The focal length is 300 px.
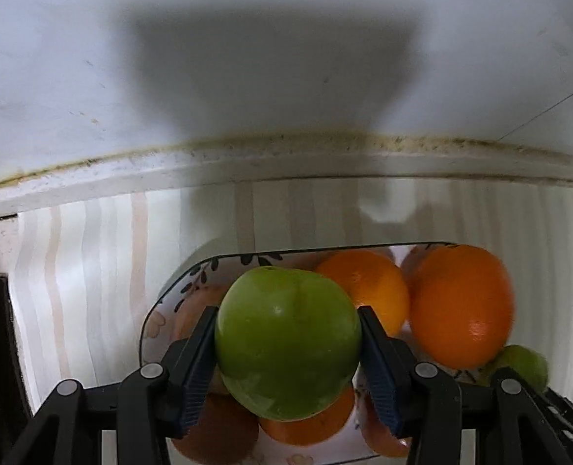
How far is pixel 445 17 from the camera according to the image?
77mm

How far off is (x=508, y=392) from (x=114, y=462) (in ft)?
0.962

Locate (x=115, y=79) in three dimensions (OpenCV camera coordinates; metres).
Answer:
(-0.072, -0.064, 0.100)

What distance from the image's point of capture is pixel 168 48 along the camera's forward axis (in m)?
0.090

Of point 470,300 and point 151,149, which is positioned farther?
point 151,149

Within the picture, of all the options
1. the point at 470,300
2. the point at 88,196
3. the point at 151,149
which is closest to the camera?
the point at 470,300

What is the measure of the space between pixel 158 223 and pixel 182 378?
160 millimetres

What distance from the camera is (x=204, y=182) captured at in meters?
0.209

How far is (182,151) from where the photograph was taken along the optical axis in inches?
6.92

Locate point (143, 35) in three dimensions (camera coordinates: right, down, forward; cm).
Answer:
(-5.0, -6.8, 7.9)

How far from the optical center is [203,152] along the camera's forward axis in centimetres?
17.7

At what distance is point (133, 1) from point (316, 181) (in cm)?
17.7

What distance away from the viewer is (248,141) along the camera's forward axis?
0.587 ft

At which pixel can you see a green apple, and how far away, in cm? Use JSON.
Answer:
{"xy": [286, 341], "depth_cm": 8.3}

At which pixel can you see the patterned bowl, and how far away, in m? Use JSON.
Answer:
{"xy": [156, 317], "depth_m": 0.177}

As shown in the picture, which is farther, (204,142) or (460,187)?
(460,187)

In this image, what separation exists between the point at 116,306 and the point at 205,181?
11.7cm

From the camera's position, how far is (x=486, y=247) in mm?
230

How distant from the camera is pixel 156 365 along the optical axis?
0.240ft
